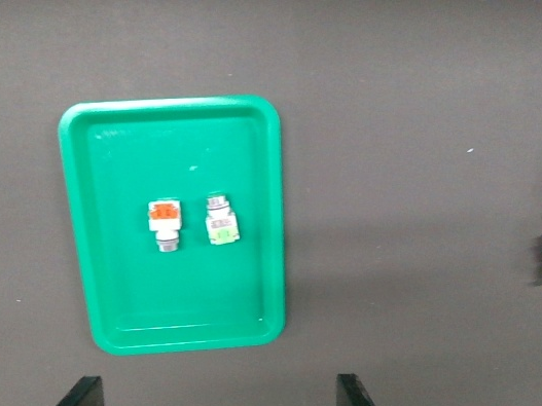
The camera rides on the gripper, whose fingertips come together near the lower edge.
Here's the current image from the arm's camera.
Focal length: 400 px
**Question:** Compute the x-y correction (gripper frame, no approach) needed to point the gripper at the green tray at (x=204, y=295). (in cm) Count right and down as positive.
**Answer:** (-5.1, 3.6)

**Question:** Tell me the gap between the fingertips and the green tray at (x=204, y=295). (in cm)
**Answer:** 40.5

